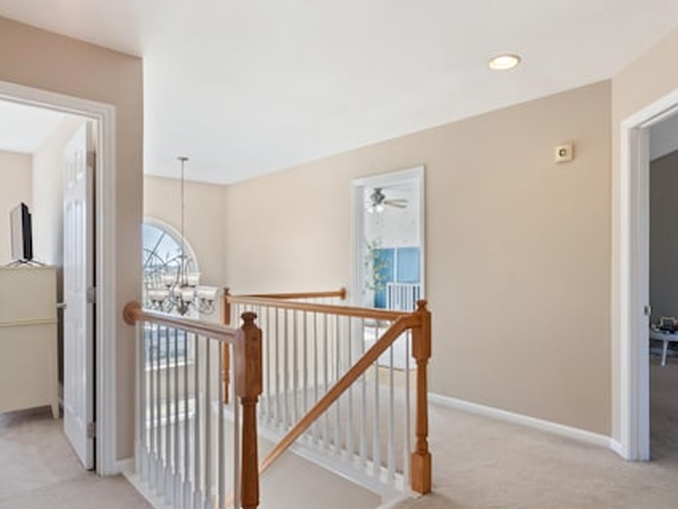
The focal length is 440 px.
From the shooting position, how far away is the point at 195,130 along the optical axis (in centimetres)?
408

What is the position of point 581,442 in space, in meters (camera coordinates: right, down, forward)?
(1.62, 1.26, 2.86)

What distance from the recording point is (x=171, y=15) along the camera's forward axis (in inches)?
88.7

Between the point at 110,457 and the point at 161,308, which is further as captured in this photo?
the point at 161,308

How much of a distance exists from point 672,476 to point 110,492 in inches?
121

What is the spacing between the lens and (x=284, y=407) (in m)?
3.28

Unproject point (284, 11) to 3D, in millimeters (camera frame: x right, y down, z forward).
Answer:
(-264, -1182, 2218)

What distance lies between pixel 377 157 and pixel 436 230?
1.05 meters

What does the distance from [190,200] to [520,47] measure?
4910 mm

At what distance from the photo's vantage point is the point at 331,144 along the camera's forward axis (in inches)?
178

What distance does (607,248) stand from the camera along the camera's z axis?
287 centimetres

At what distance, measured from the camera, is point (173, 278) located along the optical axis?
4.49 metres

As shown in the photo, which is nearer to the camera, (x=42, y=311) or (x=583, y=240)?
(x=583, y=240)

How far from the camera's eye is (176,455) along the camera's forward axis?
6.95 feet

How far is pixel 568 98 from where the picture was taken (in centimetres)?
308

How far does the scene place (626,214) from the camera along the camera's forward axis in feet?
8.74

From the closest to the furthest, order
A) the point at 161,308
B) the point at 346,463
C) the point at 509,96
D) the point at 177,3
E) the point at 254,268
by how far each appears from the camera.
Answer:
the point at 177,3
the point at 346,463
the point at 509,96
the point at 161,308
the point at 254,268

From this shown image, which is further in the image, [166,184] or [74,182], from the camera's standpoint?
[166,184]

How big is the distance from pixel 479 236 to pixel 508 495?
1.97 meters

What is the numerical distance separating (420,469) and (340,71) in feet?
7.89

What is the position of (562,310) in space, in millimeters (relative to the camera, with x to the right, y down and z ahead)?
(1580, 400, 3064)

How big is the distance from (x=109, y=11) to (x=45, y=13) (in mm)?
326

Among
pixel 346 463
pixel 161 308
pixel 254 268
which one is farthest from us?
pixel 254 268
